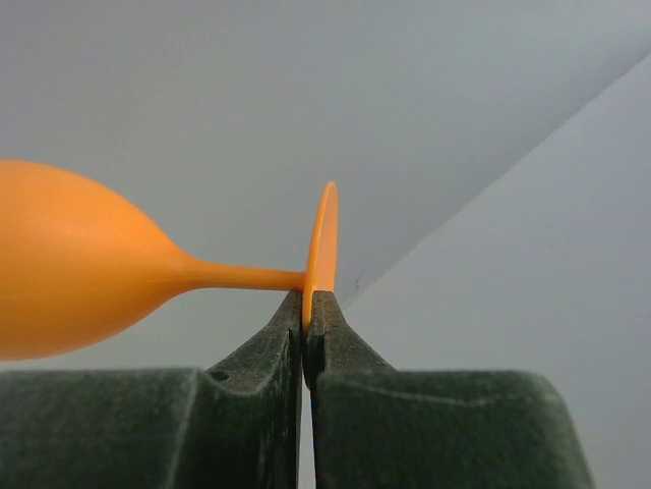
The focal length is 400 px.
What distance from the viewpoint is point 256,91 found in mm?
362

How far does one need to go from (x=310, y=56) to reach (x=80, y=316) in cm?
30.5

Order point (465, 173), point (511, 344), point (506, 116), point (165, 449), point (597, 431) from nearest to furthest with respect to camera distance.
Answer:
point (165, 449) < point (597, 431) < point (511, 344) < point (506, 116) < point (465, 173)

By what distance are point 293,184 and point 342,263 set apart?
15.9 centimetres

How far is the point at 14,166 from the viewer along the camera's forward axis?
0.465ft

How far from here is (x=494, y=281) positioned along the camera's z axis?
494 mm

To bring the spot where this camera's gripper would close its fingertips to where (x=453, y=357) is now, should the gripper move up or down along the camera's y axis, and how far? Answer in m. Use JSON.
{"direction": "down", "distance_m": 0.119}

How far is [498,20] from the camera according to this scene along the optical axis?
1.327 feet

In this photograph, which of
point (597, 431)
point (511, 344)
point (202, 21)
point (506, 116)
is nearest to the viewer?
point (202, 21)

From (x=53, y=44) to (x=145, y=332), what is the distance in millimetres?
345

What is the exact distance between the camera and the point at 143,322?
499 mm

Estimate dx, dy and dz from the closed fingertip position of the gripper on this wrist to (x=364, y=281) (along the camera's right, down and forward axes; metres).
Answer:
(0.063, 0.035, 0.456)

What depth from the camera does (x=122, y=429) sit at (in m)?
0.031

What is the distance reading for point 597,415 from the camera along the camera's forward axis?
384mm

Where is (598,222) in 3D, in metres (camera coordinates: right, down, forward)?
(0.299, -0.026, 0.436)

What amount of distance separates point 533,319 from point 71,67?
503 millimetres

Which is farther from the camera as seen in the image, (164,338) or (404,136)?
(164,338)

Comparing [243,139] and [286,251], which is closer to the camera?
[243,139]

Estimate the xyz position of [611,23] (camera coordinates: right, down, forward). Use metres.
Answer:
(0.322, -0.251, 0.448)

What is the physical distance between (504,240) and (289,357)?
0.477 m

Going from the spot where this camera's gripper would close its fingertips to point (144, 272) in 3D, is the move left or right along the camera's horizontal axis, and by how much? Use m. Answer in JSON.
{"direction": "left", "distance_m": 0.057}

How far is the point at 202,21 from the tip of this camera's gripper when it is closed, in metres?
0.268

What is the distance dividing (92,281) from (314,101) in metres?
0.306

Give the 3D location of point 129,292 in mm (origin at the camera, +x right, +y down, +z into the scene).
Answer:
(-69, 16, 139)

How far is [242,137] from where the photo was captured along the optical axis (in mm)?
386

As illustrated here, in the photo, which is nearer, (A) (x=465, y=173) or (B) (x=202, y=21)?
(B) (x=202, y=21)

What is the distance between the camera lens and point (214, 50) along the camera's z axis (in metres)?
0.327
